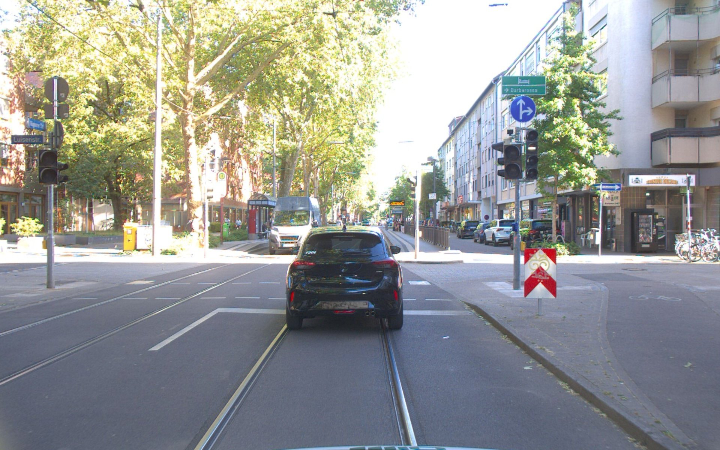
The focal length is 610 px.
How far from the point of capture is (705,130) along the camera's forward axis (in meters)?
27.8

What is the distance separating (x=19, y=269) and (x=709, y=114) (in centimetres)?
2953

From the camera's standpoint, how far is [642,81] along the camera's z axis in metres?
29.6

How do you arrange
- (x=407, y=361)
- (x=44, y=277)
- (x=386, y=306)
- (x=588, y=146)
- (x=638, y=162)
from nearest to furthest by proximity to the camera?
1. (x=407, y=361)
2. (x=386, y=306)
3. (x=44, y=277)
4. (x=588, y=146)
5. (x=638, y=162)

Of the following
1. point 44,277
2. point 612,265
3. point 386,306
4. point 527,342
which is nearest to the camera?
point 527,342

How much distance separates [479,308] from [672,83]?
22.3 m

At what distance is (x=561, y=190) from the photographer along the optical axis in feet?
111

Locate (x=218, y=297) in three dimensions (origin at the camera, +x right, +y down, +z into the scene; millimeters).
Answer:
(-2979, 1463, 12240)

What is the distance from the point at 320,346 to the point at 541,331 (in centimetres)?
297

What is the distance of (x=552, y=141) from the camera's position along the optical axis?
28013mm

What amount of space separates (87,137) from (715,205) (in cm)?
4027

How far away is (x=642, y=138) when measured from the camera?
2961cm

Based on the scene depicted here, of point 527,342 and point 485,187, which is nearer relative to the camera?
point 527,342

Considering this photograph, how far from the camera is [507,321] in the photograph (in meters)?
8.80

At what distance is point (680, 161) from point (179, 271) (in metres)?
24.0

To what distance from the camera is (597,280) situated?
14.9 m

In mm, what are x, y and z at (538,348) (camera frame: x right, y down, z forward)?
(2028, 1422, 7121)

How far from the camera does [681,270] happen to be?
17716 mm

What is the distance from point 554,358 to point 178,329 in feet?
17.0

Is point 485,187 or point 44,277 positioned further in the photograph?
point 485,187

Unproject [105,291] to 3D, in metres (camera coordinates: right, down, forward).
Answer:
(-5.89, 1.51, 13.70)

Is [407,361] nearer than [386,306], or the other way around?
[407,361]

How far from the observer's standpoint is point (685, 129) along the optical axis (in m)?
27.8
